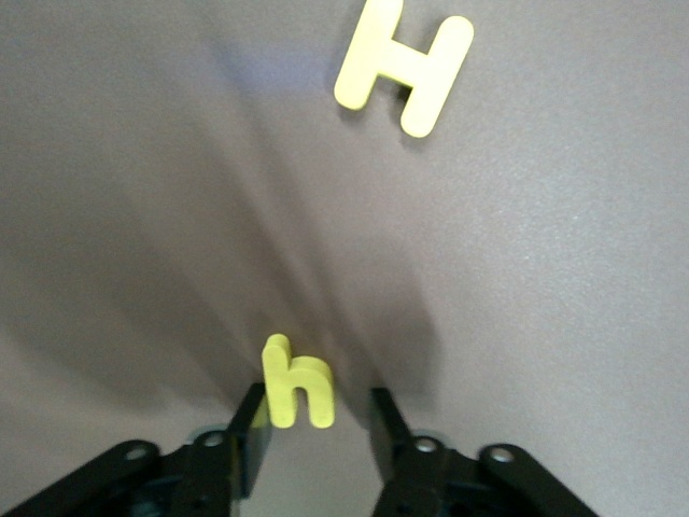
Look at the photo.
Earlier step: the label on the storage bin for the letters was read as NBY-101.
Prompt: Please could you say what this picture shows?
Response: It shows an open black gripper around a yellow lowercase h on a plain greyish surface, with a yellow uppercase H near the top.

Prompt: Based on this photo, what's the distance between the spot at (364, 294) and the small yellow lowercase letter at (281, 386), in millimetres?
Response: Around 42 mm, point to point.

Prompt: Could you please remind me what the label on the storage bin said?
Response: The storage bin's label said NBY-101.

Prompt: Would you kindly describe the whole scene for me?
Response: Two yellow letter shapes, an uppercase H and a lowercase h, lie on a plain greyish surface. The black jaws of a gripper reach in from the bottom, open on either side of the lowercase h. Soft shadows spread across the left and middle of the surface.

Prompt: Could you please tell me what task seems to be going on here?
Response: Picking up a letter shape

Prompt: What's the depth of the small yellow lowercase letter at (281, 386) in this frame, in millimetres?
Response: 141 mm from the camera.

